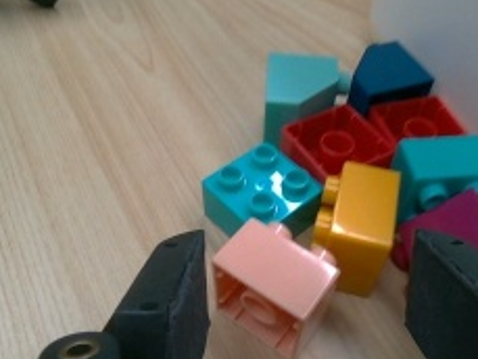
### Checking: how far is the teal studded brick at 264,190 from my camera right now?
154 mm.

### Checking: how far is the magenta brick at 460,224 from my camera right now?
146 mm.

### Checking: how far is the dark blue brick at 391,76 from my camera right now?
183 mm.

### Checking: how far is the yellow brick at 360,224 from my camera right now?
137 mm.

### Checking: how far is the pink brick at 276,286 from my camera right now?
125 mm.

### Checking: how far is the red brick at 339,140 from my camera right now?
175 mm.

